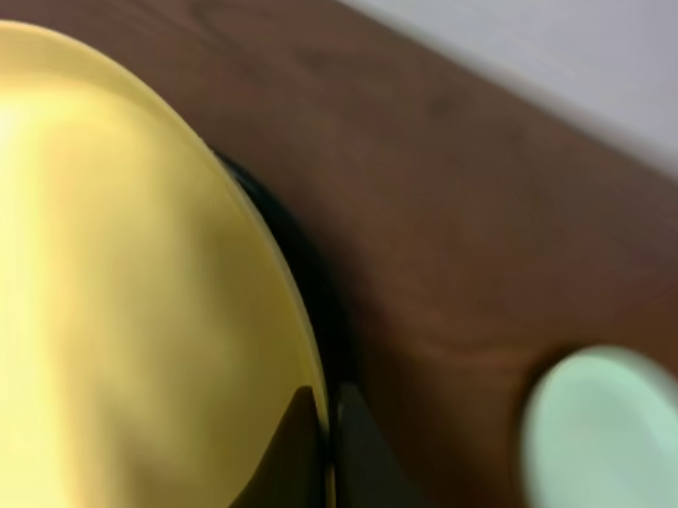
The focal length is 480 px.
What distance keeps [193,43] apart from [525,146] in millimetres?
352

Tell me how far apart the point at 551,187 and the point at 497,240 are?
0.385 feet

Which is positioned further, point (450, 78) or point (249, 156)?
point (450, 78)

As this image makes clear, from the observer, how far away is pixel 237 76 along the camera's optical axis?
1.282 ft

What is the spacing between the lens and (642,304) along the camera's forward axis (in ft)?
1.616

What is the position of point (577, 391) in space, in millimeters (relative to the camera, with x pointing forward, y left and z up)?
(400, -196, -114)

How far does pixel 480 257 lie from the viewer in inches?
16.65

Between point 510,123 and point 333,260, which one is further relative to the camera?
point 510,123

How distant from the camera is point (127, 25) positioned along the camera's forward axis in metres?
0.363

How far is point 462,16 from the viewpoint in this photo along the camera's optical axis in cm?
49.5

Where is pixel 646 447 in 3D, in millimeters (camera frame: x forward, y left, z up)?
(407, -256, -161)

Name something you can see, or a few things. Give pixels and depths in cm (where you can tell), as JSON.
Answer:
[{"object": "yellow plate", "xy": [41, 281]}, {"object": "mint plate", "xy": [627, 434], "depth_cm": 40.4}]

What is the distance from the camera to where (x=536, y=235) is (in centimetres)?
46.7

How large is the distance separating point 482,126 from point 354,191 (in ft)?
0.635

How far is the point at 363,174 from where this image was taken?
1.332 feet

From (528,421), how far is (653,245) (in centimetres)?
30.0

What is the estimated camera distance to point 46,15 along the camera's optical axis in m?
0.336
